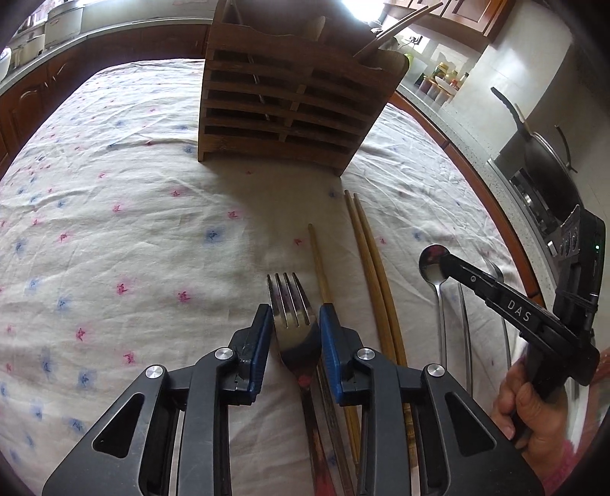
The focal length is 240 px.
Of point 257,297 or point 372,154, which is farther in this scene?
point 372,154

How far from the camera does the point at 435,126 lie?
0.530 meters

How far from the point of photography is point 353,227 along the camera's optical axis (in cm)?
19.1

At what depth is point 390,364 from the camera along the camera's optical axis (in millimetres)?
70

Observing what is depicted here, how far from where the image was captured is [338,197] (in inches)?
8.06

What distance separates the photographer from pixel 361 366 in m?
0.071

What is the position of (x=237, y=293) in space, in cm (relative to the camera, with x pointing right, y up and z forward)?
(-3.2, -2.4, 13.0)

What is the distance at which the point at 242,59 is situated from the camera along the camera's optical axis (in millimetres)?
114

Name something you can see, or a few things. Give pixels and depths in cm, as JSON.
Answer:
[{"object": "tablecloth", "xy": [133, 213], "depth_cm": 13.2}, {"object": "steel fork", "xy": [292, 320], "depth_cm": 12.1}, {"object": "slatted wooden utensil holder", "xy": [289, 102], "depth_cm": 15.1}, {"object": "shiny spoon", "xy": [431, 263], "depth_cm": 18.8}]

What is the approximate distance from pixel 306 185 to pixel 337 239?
0.057m

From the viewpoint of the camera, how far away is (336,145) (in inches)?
7.75

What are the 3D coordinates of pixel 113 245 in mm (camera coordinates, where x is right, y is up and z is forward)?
(-113, 3, 117)

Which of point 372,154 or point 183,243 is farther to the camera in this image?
point 372,154

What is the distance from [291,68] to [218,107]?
2.33 inches

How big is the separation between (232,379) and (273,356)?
0.051 metres

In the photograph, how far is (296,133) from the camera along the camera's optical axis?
176 millimetres

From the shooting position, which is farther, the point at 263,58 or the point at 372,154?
the point at 372,154

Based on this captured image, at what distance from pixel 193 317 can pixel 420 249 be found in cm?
20.5
